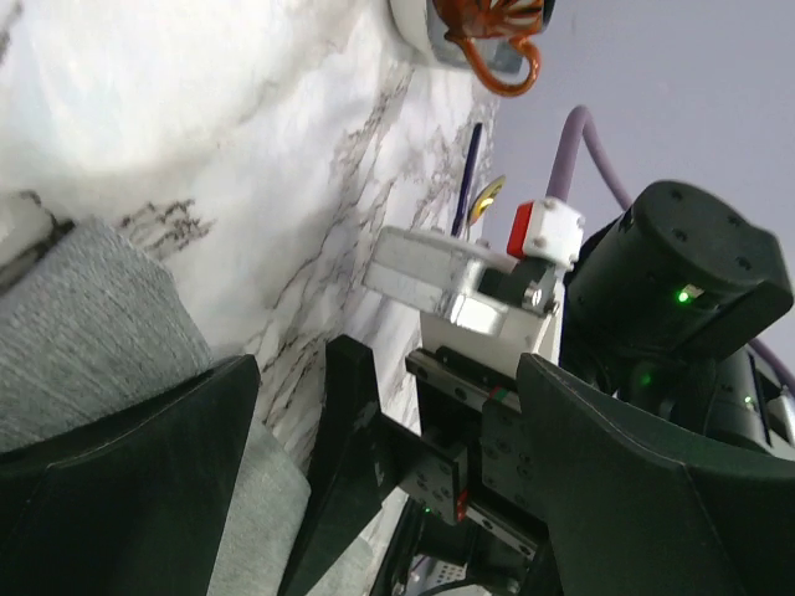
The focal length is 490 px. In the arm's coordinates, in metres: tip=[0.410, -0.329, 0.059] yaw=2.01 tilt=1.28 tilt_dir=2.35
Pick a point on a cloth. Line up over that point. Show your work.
Cloth: pixel (87, 323)
Going straight down, the gripper lands at: (259, 340)
Offset right in the image ≈ -0.055 m
Offset up in the image ≈ 0.042 m
Image right, in the arm's axes = (cos(yaw), sin(yaw)) = (cos(2.01), sin(2.01)) = (-0.425, 0.905)
Image up, in the arm's axes = (-sin(yaw), cos(yaw)) = (-0.905, -0.425)
Move = offset right * image right + offset up * image up = -0.055 * (-0.425, 0.905) + 0.042 * (-0.905, -0.425) = (-0.015, -0.068) m
New position = tip + move = (0.410, -0.329) + (-0.015, -0.068) = (0.395, -0.397) m
Length of the move = sqrt((-0.015)^2 + (-0.068)^2) = 0.070 m
Lined up to begin with (within 0.02 m)? 0.070 >= 0.02, so no
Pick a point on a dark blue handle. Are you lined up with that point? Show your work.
Dark blue handle: pixel (470, 168)
Going straight down, the gripper lands at: (259, 340)
Offset right in the image ≈ 0.348 m
Offset up in the image ≈ -0.038 m (measured parallel to the ground, though from here the point appears above the landing spot)
Image right, in the arm's axes = (cos(yaw), sin(yaw)) = (cos(2.01), sin(2.01)) = (-0.425, 0.905)
Image up, in the arm's axes = (-sin(yaw), cos(yaw)) = (-0.905, -0.425)
Move = offset right * image right + offset up * image up = 0.348 * (-0.425, 0.905) + (-0.038) * (-0.905, -0.425) = (-0.114, 0.331) m
New position = tip + move = (0.410, -0.329) + (-0.114, 0.331) = (0.296, 0.002) m
Length of the move = sqrt((-0.114)^2 + 0.331^2) = 0.350 m
Lined up (within 0.02 m)? 0.350 >= 0.02, so no
